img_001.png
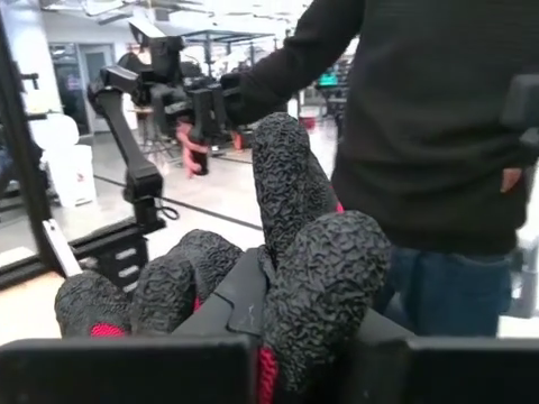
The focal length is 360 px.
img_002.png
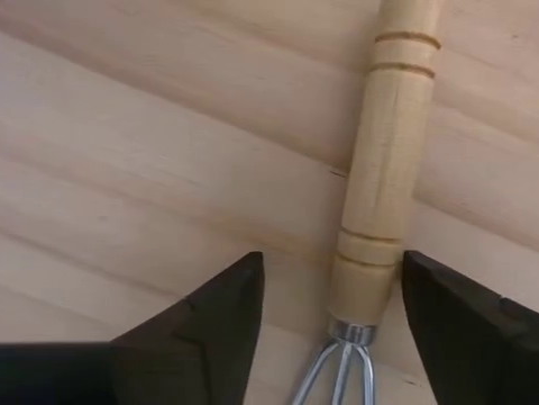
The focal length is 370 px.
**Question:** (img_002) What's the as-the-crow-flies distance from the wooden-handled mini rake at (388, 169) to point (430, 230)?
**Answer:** 30 mm.

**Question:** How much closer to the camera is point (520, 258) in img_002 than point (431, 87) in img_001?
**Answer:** 481 mm.

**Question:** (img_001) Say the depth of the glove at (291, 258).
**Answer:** 68 mm.

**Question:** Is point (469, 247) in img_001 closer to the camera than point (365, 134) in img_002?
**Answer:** No.

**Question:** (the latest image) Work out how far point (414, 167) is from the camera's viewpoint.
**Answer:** 92 mm.

